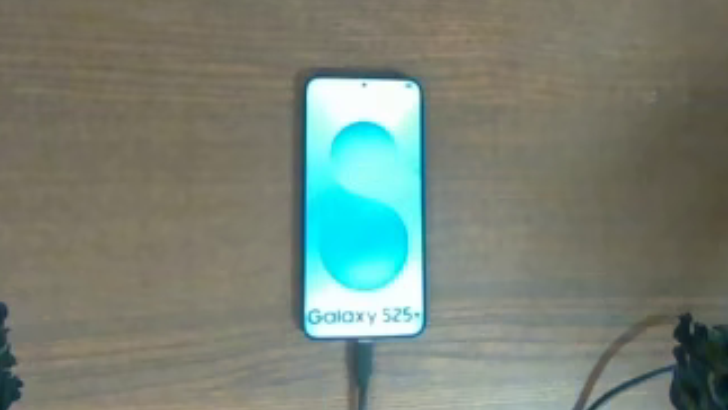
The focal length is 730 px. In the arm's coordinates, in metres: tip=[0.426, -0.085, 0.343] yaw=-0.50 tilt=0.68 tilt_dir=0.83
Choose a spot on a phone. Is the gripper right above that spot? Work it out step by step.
Phone: at (366, 282)
Spot straight below the gripper: (243, 271)
Gap right in the picture ≈ 0.073 m
Gap up in the picture ≈ -0.006 m
Picture right, in the arm's axes = (cos(yaw), sin(yaw)) = (cos(-0.50), sin(-0.50)) = (0.878, -0.479)
Picture up, in the arm's axes = (-sin(yaw), cos(yaw)) = (0.479, 0.878)
Move = gap right · picture right + gap up · picture up = 0.073 · (0.878, -0.479) + (-0.006) · (0.479, 0.878) = (0.061, -0.040) m
New position = tip + move = (0.426, -0.085) + (0.061, -0.040) = (0.487, -0.125) m
Distance to move = √(0.061² + (-0.040)²) = 0.073 m
Lined up (within 0.02 m)? 0.073 ≥ 0.02, so no
